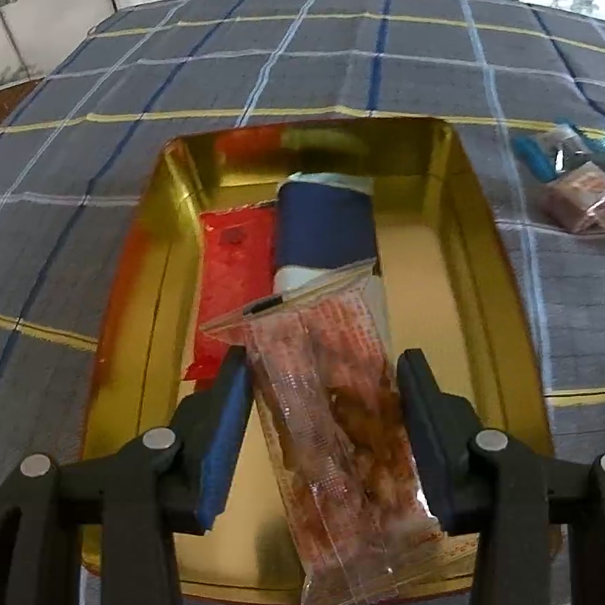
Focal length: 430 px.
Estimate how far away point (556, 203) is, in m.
0.244
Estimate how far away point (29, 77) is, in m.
1.183
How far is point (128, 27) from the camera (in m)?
0.524
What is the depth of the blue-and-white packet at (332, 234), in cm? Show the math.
Actual size ~ 5.3 cm
Edges: (276, 234), (375, 234)
Apparent size = 375 - 276 = 99 px
Depth = focal length * actual size / apparent size = 430 * 5.3 / 99 = 23.0 cm
